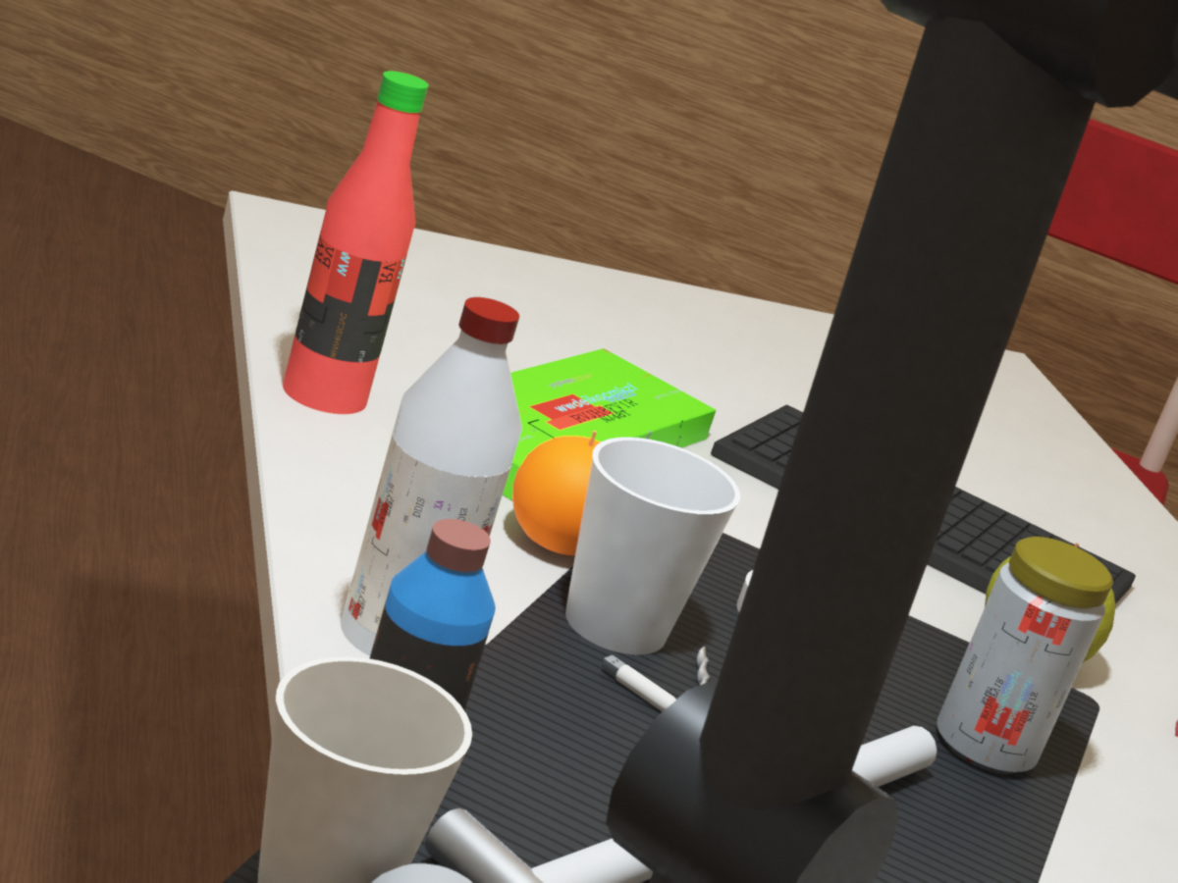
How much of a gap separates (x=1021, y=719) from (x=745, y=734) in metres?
0.544

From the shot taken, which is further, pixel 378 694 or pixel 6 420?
pixel 6 420

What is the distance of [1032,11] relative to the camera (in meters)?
0.540

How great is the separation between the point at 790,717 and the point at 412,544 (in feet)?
1.481

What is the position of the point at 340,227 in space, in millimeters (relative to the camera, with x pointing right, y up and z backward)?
(-164, 141, -1327)

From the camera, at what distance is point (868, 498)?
62.2 cm

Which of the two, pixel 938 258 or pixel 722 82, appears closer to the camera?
pixel 938 258

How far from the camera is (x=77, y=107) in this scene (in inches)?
152.47

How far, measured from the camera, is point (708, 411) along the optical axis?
1506 mm

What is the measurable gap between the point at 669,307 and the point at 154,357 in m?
1.567

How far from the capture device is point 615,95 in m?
3.501

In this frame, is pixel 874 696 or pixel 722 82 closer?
pixel 874 696

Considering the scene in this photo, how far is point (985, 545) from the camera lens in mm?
1453

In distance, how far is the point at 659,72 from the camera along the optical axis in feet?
11.359

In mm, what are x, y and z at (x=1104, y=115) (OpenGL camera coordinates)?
(826, 523, -3234)

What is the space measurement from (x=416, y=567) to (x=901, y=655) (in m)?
0.412

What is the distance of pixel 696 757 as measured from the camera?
27.29 inches

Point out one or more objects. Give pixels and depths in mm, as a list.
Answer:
- bottle [358, 261]: 1331 mm
- jar [1024, 655]: 1157 mm
